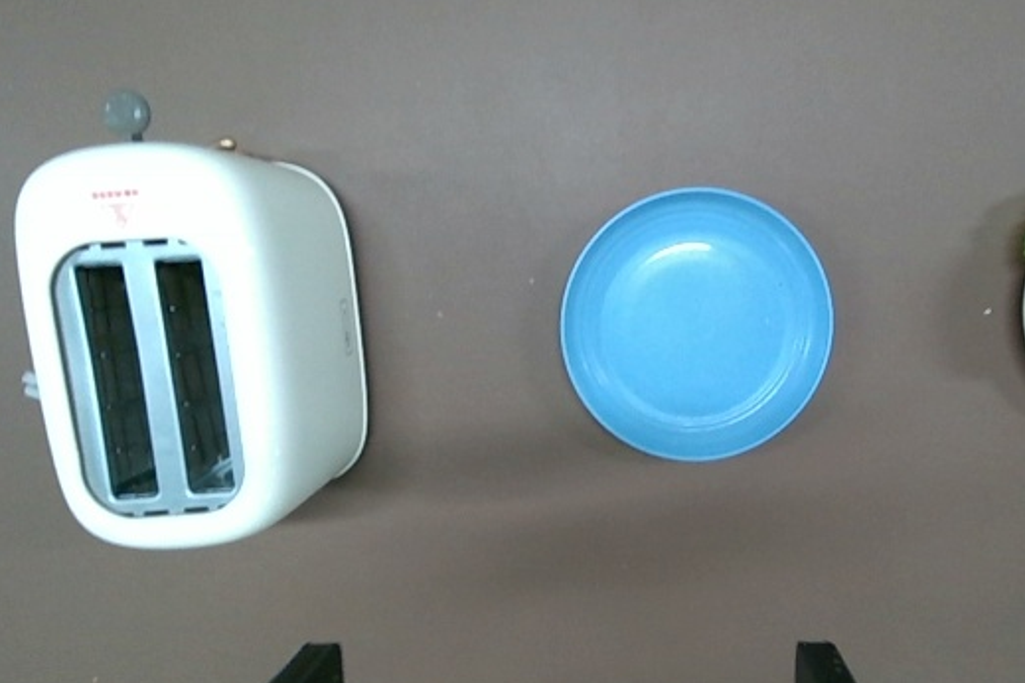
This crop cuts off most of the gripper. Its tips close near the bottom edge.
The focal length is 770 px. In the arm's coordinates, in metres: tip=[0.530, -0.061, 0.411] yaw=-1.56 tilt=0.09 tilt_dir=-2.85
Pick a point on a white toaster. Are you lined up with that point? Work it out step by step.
White toaster: pixel (186, 271)
Where the gripper would land: (592, 355)
Error right in the image ≈ -0.219 m
Error up in the image ≈ 0.073 m
Image right, in the arm's axes = (cos(yaw), sin(yaw)) = (cos(-1.56), sin(-1.56)) = (0.011, -1.000)
Image up, in the arm's axes = (-sin(yaw), cos(yaw)) = (1.000, 0.011)
Move = error right × image right + error up × image up = -0.219 × (0.011, -1.000) + 0.073 × (1.000, 0.011) = (0.071, 0.220) m
Target = tip + move = (0.530, -0.061) + (0.071, 0.220) = (0.601, 0.159) m
Distance to move = √(0.071² + 0.220²) = 0.231 m
Lined up (within 0.02 m)? 0.231 ≥ 0.02, so no
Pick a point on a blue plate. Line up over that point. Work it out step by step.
Blue plate: pixel (696, 306)
Where the gripper would land: (592, 355)
Error right in the image ≈ 0.077 m
Error up in the image ≈ 0.034 m
Image right, in the arm's axes = (cos(yaw), sin(yaw)) = (cos(-1.56), sin(-1.56)) = (0.011, -1.000)
Image up, in the arm's axes = (-sin(yaw), cos(yaw)) = (1.000, 0.011)
Move = error right × image right + error up × image up = 0.077 × (0.011, -1.000) + 0.034 × (1.000, 0.011) = (0.035, -0.077) m
Target = tip + move = (0.530, -0.061) + (0.035, -0.077) = (0.565, -0.138) m
Distance to move = √(0.035² + (-0.077)²) = 0.085 m
Lined up already (within 0.02 m)? 0.085 ≥ 0.02, so no
